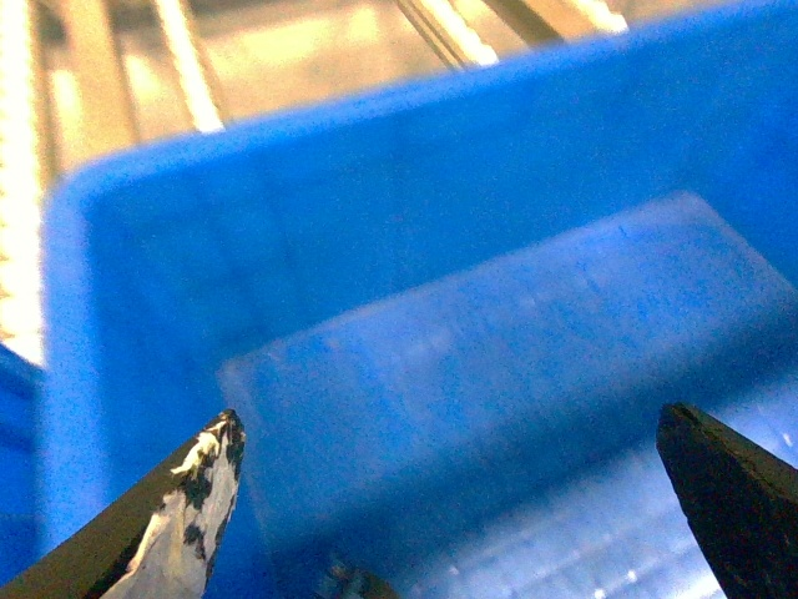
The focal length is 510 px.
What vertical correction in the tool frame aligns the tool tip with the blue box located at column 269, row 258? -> Move 0.037 metres down.
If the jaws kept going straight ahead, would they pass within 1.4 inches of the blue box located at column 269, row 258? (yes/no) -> no
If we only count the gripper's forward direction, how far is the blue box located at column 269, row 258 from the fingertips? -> Around 0.162 metres to go.
